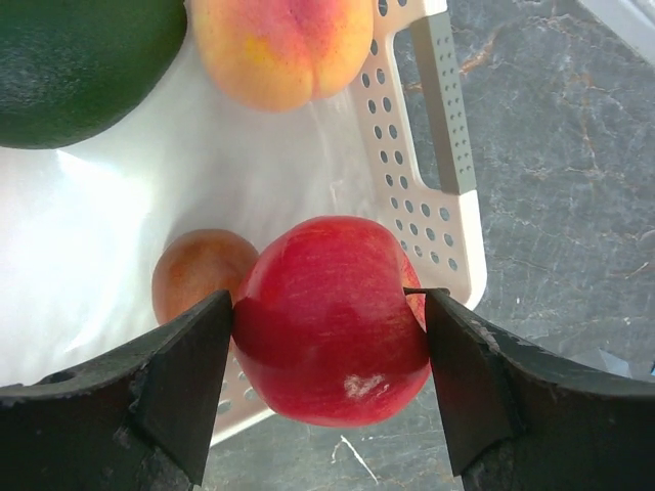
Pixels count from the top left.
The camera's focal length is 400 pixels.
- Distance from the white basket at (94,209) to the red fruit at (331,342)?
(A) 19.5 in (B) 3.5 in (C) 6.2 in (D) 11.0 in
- C
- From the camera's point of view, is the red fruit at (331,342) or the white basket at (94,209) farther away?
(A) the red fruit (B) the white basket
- B
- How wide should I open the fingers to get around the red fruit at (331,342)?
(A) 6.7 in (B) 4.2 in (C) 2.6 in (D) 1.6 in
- C
